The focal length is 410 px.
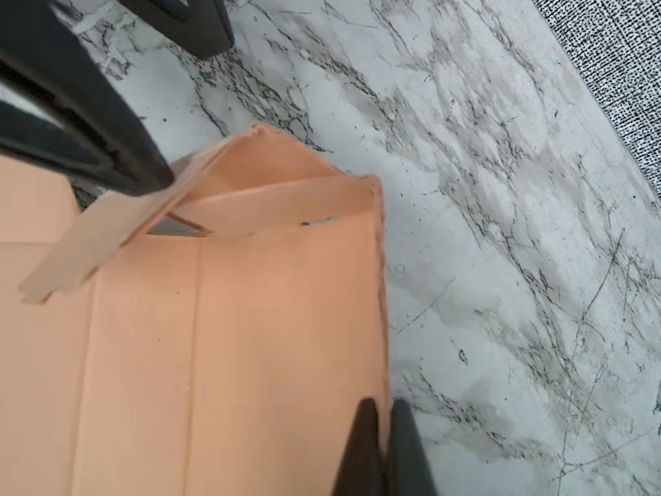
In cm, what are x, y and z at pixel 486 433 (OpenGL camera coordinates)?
(9.7, -10.5, -25.7)

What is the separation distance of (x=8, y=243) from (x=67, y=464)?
72mm

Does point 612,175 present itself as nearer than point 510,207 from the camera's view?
No

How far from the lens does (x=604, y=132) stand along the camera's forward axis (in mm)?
365

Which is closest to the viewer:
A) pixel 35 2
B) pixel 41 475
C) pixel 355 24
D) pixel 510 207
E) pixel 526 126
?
pixel 35 2

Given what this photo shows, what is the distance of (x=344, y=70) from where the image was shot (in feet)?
0.874

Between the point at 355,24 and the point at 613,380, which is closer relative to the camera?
the point at 355,24

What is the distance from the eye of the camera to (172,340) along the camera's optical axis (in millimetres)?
174

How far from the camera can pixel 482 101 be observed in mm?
309

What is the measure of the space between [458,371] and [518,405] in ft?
0.171

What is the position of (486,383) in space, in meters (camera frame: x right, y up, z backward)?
(0.101, -0.079, -0.263)

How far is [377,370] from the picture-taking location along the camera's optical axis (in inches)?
3.79

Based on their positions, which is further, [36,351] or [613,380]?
[613,380]

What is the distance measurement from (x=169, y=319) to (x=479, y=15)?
12.76 inches

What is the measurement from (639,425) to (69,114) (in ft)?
1.305

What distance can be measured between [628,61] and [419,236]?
0.282m

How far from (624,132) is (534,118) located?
133 mm

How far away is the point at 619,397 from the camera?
305 mm

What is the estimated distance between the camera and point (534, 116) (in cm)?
32.9

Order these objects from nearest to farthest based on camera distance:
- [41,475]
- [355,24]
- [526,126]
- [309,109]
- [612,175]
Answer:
[41,475], [309,109], [355,24], [526,126], [612,175]

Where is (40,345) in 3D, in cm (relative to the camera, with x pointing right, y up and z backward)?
(-9.6, -2.9, -16.0)

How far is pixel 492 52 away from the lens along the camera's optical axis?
0.325 meters

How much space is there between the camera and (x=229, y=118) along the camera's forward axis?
0.230 metres
